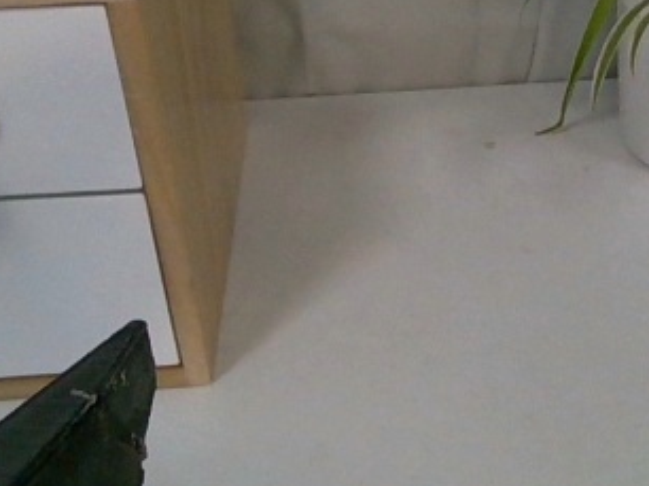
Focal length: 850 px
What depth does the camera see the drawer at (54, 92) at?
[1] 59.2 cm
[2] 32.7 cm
[2] 32.7 cm
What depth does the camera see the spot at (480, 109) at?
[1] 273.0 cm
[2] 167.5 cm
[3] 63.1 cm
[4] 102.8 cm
[3] 63.1 cm
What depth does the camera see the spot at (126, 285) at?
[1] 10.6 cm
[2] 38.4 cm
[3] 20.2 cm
[2] 38.4 cm
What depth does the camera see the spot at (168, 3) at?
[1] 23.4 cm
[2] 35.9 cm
[2] 35.9 cm
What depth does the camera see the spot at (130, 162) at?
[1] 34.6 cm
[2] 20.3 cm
[1] 34.6 cm
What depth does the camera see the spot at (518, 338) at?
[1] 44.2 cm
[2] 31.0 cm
[1] 44.2 cm
